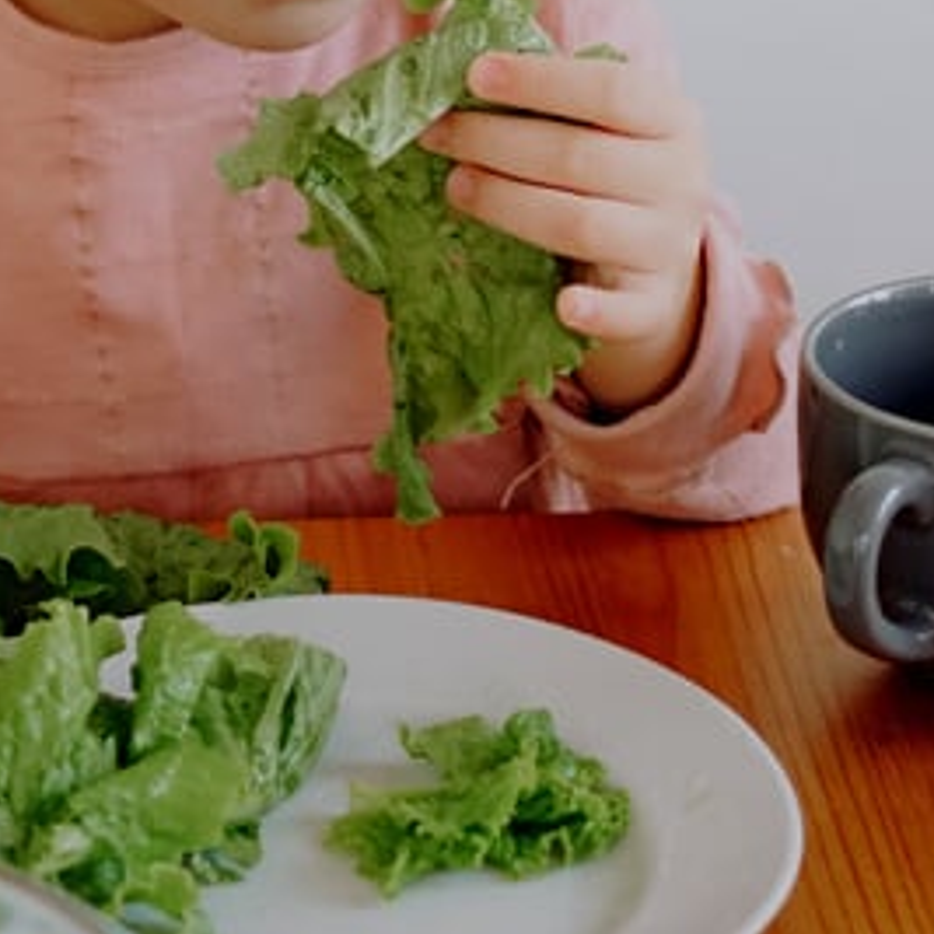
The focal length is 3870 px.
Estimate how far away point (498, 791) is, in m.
0.97
